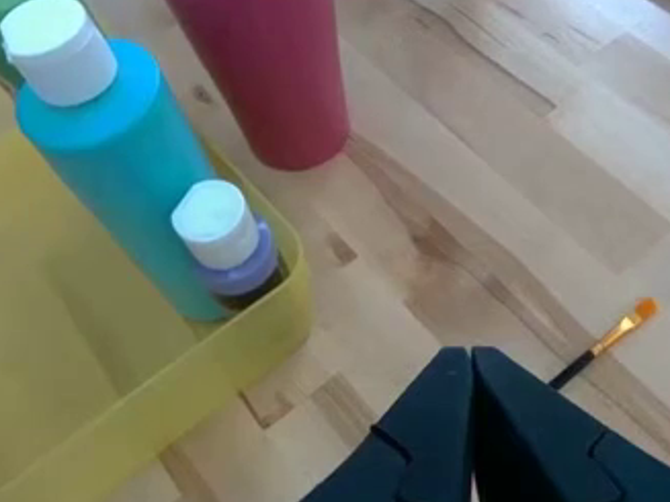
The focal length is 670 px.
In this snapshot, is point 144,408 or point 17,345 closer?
point 144,408

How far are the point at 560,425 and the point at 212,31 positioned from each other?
9.93 inches

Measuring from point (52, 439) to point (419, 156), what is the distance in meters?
0.228

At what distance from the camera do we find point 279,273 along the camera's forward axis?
0.904 feet

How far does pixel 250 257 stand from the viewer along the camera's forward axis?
10.04 inches

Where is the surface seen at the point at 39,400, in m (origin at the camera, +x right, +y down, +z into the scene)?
(-0.138, 0.071, 0.333)

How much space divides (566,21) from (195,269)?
0.283 m

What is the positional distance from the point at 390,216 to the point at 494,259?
0.060 meters

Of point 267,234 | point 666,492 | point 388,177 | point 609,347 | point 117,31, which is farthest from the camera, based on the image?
point 117,31

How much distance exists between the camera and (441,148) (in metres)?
0.368

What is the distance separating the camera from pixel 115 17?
0.469 meters

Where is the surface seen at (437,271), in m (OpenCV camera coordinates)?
(0.052, 0.010, 0.330)

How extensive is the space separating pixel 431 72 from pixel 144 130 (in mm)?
220

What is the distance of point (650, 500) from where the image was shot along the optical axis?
0.058 m

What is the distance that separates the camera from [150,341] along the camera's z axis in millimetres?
339

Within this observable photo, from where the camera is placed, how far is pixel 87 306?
1.168 feet

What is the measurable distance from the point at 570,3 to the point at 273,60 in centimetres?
21.8

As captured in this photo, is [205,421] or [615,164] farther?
[615,164]

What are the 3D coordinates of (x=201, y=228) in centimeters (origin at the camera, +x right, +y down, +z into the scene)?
(-4.5, -0.8, 23.8)

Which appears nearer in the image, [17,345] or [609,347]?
[609,347]

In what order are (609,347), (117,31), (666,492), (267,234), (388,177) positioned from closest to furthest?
(666,492) → (267,234) → (609,347) → (388,177) → (117,31)

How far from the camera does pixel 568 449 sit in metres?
0.069

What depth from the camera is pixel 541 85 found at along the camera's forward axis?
379 millimetres
